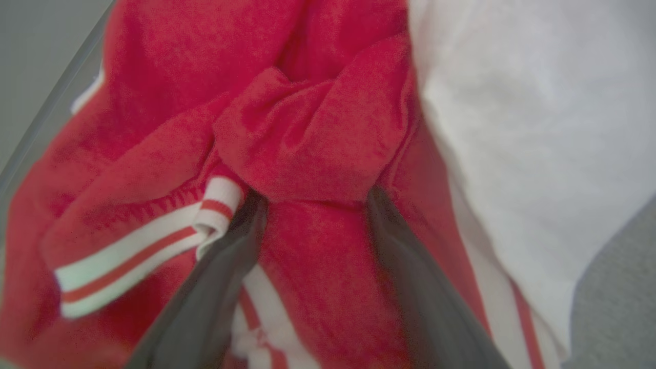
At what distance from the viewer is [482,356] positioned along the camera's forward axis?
0.160 feet

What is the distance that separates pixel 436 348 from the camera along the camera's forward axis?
0.05m

